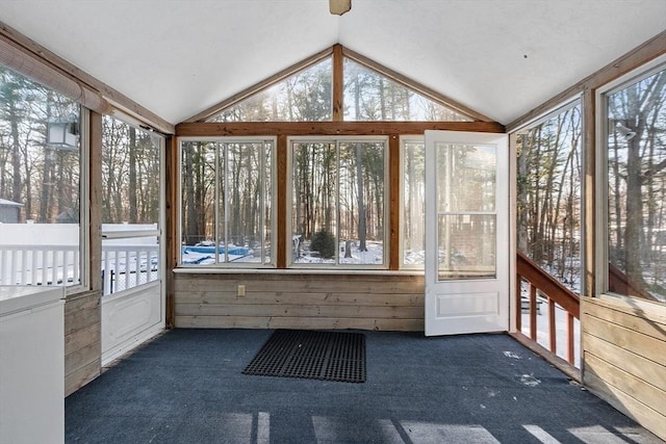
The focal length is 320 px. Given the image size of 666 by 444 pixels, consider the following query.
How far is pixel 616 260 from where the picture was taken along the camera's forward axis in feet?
6.93

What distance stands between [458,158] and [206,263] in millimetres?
2881

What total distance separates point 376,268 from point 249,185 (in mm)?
1642

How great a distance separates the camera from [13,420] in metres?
1.11

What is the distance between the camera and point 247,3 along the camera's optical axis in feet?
7.11

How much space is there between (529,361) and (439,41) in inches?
106

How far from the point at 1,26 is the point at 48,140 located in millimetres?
653

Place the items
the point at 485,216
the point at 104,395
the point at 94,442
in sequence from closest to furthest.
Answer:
the point at 94,442, the point at 104,395, the point at 485,216

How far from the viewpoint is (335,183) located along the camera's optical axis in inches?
135

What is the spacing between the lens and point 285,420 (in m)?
1.85

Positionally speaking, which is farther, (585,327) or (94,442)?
(585,327)

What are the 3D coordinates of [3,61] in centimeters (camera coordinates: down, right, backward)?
(-81, -165, -159)

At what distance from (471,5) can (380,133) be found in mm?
1473

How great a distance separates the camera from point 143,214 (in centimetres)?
305

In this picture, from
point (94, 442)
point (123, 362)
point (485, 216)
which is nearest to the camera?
point (94, 442)

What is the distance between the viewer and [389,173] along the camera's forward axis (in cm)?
336

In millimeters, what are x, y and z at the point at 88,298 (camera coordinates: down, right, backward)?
(555, -1759, -2277)

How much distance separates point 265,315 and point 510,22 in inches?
127

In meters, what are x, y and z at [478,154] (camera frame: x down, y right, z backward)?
(-0.69, 1.49, -3.23)

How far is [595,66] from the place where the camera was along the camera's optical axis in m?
2.12

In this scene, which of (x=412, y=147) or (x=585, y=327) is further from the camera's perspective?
(x=412, y=147)

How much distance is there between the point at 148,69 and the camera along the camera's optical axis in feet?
7.88

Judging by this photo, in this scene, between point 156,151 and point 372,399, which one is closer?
point 372,399
